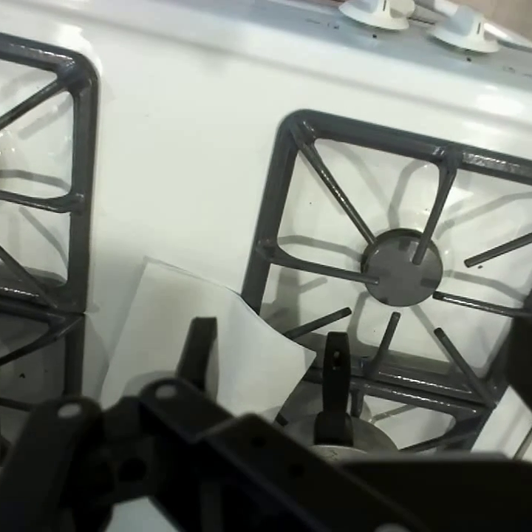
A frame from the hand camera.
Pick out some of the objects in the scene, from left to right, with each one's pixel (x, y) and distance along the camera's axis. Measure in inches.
1. white paper: [255, 369]; 19.2 in
2. metal pot lid: [367, 437]; 19.1 in

